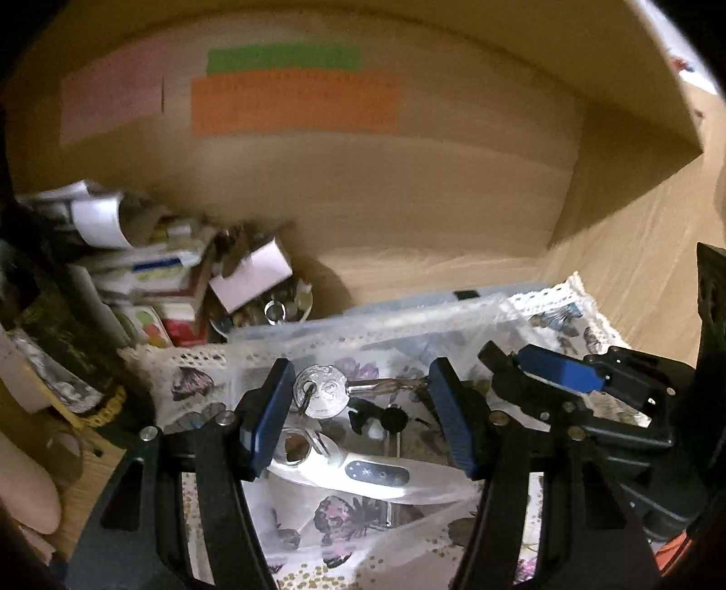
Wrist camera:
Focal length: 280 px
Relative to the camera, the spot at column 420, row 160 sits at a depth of 27.7 cm.
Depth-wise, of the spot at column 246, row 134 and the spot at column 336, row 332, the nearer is the spot at column 246, row 134.
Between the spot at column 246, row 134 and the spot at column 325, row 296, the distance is 21.6 cm.
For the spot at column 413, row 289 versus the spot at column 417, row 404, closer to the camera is the spot at column 417, row 404.
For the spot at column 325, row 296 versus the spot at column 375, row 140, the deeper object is the spot at column 325, row 296.
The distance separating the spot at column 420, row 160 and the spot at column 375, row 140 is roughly 5.7 cm.
